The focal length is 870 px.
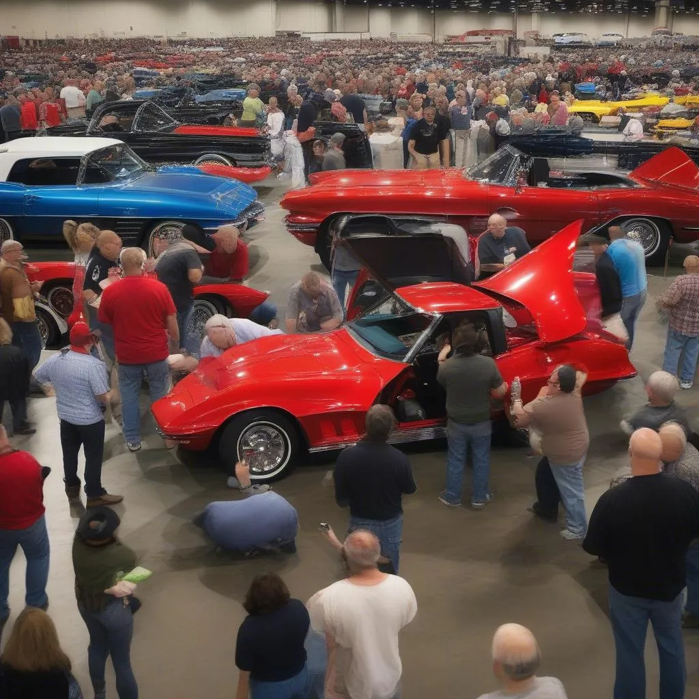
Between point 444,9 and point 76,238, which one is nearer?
point 76,238

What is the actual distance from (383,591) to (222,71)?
90.1 feet

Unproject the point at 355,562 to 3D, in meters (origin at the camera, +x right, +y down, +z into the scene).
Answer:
(0.02, 0.92, 3.74)

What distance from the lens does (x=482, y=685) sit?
4.65 meters

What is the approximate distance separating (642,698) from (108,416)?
5284 millimetres

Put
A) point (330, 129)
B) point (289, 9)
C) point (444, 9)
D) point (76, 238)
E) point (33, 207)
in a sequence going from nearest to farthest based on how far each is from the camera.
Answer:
point (76, 238) → point (33, 207) → point (330, 129) → point (289, 9) → point (444, 9)

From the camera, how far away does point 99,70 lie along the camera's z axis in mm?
26891

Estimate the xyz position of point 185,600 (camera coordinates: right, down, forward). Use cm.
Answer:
(-101, 155, 537)

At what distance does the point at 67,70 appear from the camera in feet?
85.7

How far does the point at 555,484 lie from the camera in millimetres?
6082

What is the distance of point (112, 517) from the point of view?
4.20 metres

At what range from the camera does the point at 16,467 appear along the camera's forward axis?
15.6 feet

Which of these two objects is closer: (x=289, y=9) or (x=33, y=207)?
(x=33, y=207)

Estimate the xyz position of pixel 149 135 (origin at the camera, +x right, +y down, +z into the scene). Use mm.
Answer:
(-3428, -3674, 14930)

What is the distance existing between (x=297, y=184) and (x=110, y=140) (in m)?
4.78

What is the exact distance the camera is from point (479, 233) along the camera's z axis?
1100 centimetres

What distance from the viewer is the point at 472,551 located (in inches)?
230

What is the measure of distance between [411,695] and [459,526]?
1730 mm

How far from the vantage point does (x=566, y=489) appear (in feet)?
19.1

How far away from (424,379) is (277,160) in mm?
10811

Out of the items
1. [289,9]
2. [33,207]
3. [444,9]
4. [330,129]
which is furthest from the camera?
[444,9]

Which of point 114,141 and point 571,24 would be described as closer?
point 114,141

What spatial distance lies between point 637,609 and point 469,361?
227 centimetres
